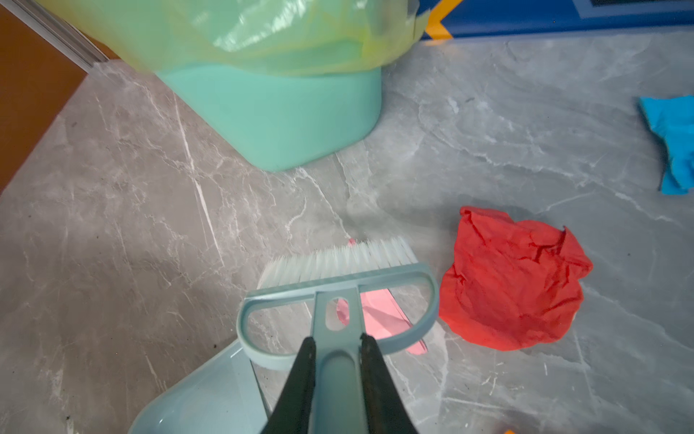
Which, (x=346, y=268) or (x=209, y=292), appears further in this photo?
(x=209, y=292)

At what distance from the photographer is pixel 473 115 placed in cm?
27.7

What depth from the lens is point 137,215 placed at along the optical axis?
334 mm

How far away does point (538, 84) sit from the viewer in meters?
0.273

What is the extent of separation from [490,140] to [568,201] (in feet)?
0.287

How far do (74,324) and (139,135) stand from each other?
10.54 inches

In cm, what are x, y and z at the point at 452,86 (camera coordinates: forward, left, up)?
(29.8, -13.9, 14.1)

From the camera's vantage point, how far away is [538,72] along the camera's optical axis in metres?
0.278

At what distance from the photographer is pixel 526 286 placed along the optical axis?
7.61 inches

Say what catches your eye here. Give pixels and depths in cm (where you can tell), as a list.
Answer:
- bristles (337,257)
- brush (337,279): 12.4 cm

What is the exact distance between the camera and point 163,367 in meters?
0.250

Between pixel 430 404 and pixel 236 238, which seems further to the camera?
pixel 236 238

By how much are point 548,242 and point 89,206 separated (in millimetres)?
568

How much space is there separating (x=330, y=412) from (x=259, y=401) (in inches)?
8.05

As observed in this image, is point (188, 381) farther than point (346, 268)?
Yes

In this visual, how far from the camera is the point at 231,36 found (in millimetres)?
124

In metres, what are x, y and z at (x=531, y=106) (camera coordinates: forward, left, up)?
(0.265, -0.211, 0.105)

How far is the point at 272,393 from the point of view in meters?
0.219
